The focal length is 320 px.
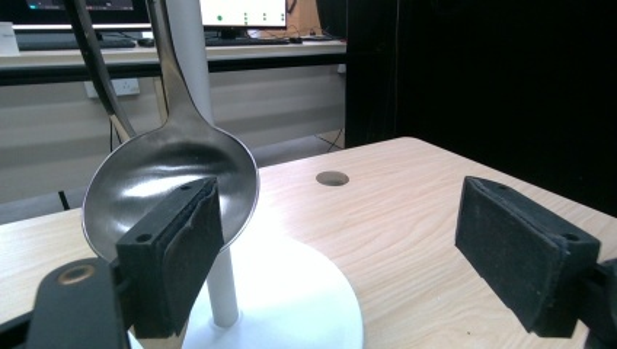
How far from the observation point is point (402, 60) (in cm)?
134.2

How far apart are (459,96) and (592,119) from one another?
0.446 meters

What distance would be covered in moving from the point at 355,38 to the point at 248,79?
52.2cm

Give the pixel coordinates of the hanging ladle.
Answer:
(170, 191)

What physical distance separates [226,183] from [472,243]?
0.326 ft

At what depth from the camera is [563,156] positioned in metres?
1.010

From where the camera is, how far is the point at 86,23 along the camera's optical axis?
12.8 centimetres

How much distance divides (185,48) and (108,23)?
156.8 cm

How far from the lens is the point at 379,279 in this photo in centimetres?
29.4

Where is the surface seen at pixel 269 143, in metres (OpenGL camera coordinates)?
(-0.208, 0.166, -1.665)

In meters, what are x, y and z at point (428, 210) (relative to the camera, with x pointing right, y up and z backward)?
(0.152, -0.045, -0.401)

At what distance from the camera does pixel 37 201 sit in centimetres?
154.9

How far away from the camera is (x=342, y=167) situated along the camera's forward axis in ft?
1.677

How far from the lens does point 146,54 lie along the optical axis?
1178 mm

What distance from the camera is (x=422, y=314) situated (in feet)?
0.852

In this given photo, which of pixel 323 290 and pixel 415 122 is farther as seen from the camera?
pixel 415 122

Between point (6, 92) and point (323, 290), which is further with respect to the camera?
point (6, 92)

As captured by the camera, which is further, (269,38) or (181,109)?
(269,38)
